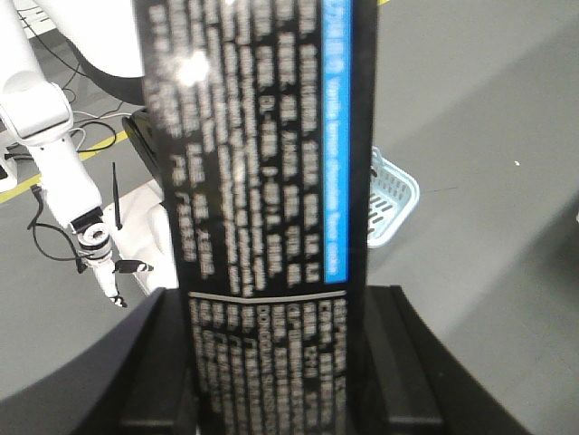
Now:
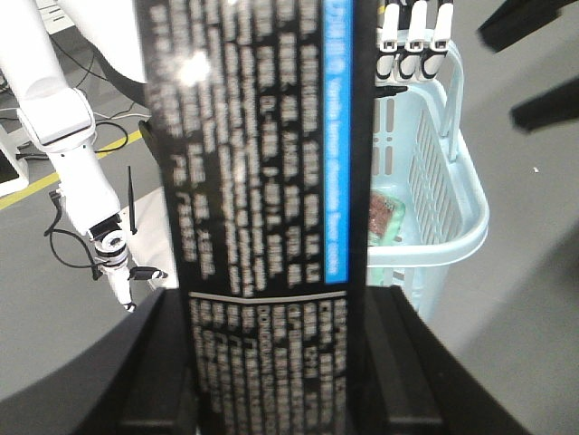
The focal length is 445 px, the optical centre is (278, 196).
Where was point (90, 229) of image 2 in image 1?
[72, 222]
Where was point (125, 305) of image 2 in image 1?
[111, 298]
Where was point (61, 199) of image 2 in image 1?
[42, 192]
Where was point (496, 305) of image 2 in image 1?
[478, 296]
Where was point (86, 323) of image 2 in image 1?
[74, 320]
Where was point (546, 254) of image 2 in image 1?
[528, 245]
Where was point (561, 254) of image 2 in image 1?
[542, 244]
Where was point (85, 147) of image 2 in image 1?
[64, 140]
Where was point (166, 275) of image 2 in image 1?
[151, 268]
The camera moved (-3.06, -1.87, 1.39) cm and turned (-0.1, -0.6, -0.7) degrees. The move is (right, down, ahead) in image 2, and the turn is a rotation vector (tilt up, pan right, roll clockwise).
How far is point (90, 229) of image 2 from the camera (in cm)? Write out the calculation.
Match in image 1: (72, 222)
Lens distortion: small
Corrected for the turn = (72, 222) rotated by (0.1, 0.6, 0.7) degrees = (77, 219)
Parallax in x = 77 − 90 = -13 px
Pixels from centre = 77 − 278 = -201 px
Depth = (focal length × move right − pixels from centre × move ahead) ÷ parallax = (445 × (-3.06) − (-201) × 1.39) ÷ (-13) = (-1361.7 − (-279.39)) ÷ (-13) = -1082.31 ÷ (-13) = 83.3 cm
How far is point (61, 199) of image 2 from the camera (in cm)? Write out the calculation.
Match in image 1: (42, 192)
Lens distortion: small
Corrected for the turn = (42, 192) rotated by (0.1, 0.6, 0.7) degrees = (48, 188)
Parallax in x = 48 − 61 = -13 px
Pixels from centre = 48 − 278 = -230 px
Depth = (focal length × move right − pixels from centre × move ahead) ÷ parallax = (445 × (-3.06) − (-230) × 1.39) ÷ (-13) = (-1361.7 − (-319.7)) ÷ (-13) = -1042 ÷ (-13) = 80.2 cm
